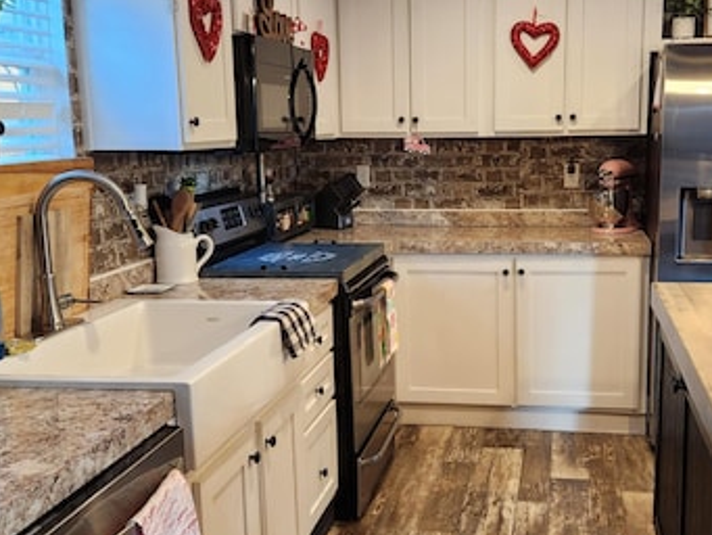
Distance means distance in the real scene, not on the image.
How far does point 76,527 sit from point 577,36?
331 cm

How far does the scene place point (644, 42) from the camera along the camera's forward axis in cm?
385

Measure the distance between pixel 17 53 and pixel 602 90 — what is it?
2.60 metres

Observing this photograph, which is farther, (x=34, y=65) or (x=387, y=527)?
(x=387, y=527)

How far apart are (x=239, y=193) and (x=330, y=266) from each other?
2.34 ft

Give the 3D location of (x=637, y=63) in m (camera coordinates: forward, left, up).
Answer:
(3.87, -1.32, 0.95)

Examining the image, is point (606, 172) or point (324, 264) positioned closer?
point (324, 264)

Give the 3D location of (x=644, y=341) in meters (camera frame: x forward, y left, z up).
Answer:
(3.74, -1.31, -0.34)

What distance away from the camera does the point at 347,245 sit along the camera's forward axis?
3.57 m

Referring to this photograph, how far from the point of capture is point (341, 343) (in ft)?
9.86

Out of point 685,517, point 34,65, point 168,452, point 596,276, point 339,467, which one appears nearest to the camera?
point 168,452

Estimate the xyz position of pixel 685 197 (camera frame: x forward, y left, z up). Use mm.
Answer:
(3490, -1401, 298)

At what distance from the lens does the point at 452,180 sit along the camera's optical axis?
4449 millimetres

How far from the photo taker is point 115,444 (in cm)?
150

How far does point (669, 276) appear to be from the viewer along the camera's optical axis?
3.52 metres

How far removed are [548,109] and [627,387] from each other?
54.0 inches

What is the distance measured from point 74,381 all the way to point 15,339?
0.44 meters

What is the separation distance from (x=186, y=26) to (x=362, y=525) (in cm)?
184

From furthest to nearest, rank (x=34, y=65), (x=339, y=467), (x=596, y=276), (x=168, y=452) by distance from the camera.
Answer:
(x=596, y=276), (x=339, y=467), (x=34, y=65), (x=168, y=452)

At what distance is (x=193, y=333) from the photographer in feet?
8.28

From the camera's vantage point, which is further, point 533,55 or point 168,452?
point 533,55

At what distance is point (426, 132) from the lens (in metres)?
4.19

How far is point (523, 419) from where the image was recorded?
159 inches
